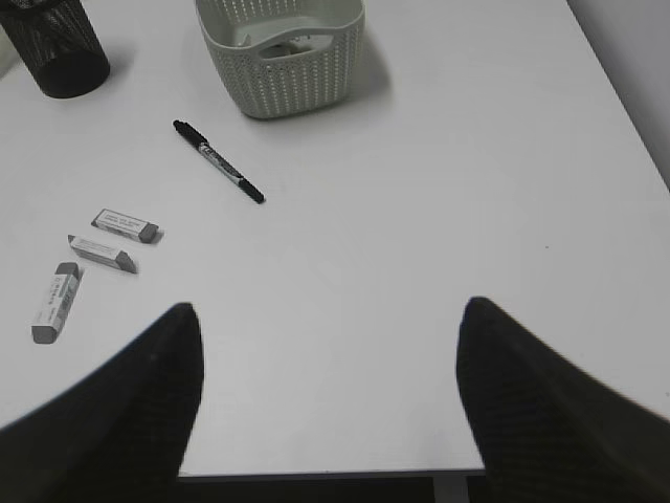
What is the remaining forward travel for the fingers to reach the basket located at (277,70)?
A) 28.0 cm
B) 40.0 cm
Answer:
B
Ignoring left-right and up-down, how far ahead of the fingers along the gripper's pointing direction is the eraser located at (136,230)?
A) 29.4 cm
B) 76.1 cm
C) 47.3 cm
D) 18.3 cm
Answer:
A
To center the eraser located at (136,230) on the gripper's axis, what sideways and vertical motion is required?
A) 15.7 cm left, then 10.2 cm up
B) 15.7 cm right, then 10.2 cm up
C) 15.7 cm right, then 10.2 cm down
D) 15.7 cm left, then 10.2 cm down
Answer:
D
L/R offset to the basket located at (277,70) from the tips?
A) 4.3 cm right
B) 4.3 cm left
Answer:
B
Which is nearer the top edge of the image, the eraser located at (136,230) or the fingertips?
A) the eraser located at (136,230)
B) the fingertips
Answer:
A
